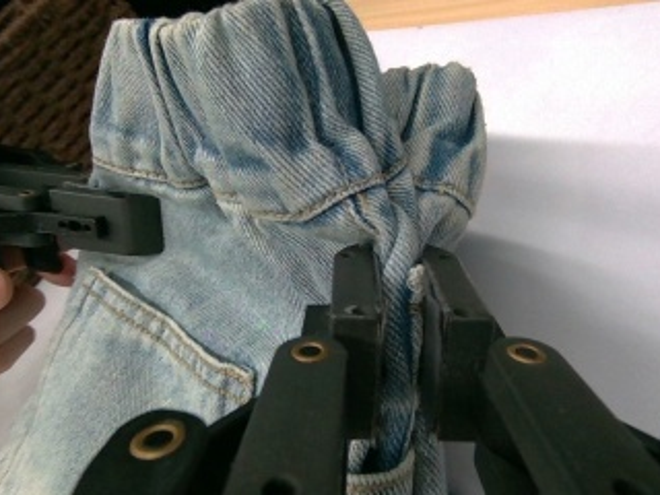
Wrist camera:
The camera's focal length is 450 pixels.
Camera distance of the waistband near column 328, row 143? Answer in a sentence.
The waistband near column 328, row 143 sits 9.8 cm from the camera.
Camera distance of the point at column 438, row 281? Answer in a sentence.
The point at column 438, row 281 sits 8.6 cm from the camera.
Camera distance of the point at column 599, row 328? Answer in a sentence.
The point at column 599, row 328 sits 13.0 cm from the camera.
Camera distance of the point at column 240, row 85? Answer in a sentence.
The point at column 240, row 85 sits 9.2 cm from the camera.
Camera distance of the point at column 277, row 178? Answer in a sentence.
The point at column 277, row 178 sits 9.9 cm from the camera.
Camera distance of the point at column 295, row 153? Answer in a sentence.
The point at column 295, row 153 sits 9.6 cm from the camera.
